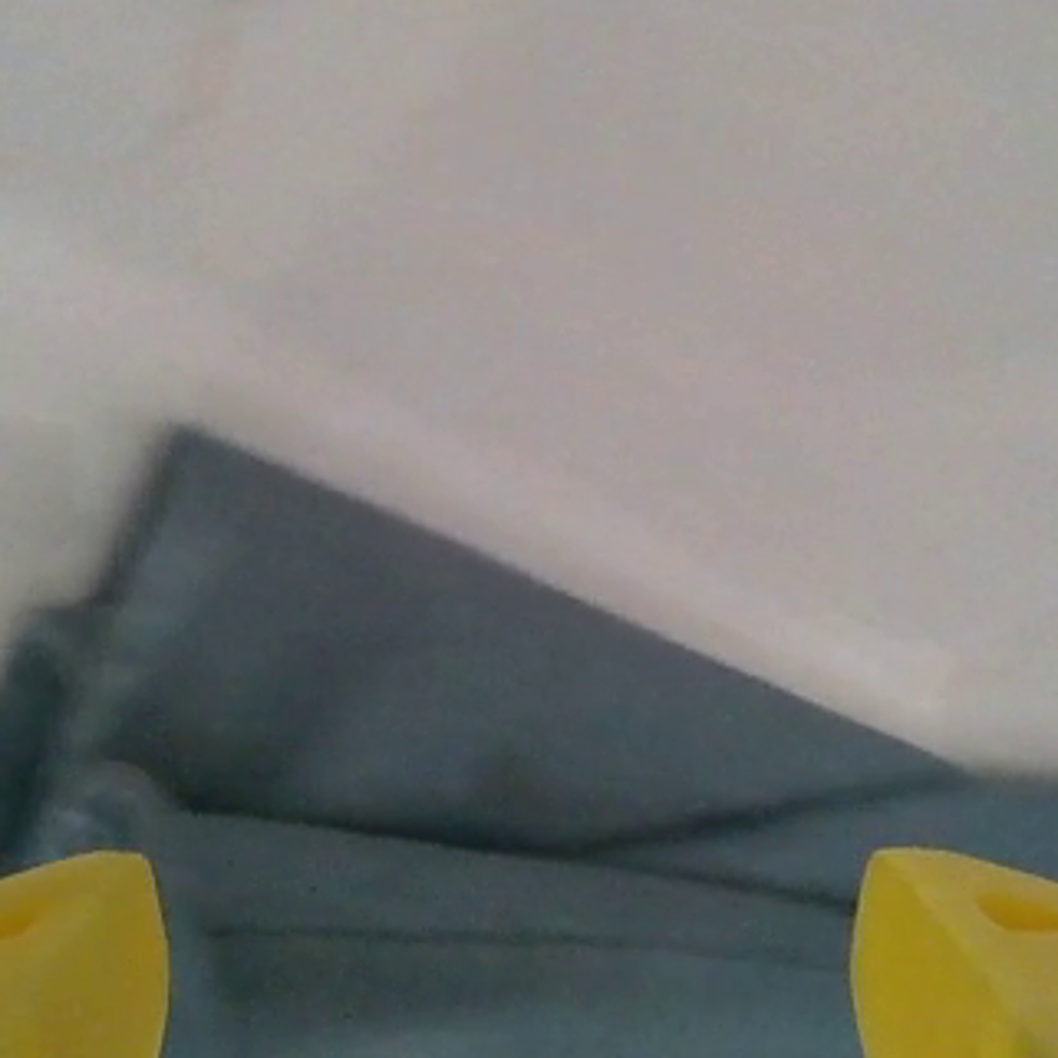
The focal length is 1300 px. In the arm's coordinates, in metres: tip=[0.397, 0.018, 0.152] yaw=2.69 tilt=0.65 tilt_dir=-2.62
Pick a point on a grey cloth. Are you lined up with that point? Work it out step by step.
Grey cloth: pixel (512, 868)
Going straight down, the gripper lands at: (196, 709)
Gap right in the image ≈ 0.056 m
Gap up in the image ≈ -0.032 m
Image right, in the arm's axes = (cos(yaw), sin(yaw)) = (cos(2.69), sin(2.69)) = (-0.900, 0.436)
Image up, in the arm's axes = (-sin(yaw), cos(yaw)) = (-0.436, -0.900)
Move = gap right × image right + gap up × image up = 0.056 × (-0.900, 0.436) + (-0.032) × (-0.436, -0.900) = (-0.036, 0.053) m
Goal = tip + move = (0.397, 0.018) + (-0.036, 0.053) = (0.361, 0.071) m
Distance to move = √((-0.036)² + 0.053²) = 0.064 m
Lined up (within 0.02 m)? 0.064 ≥ 0.02, so no
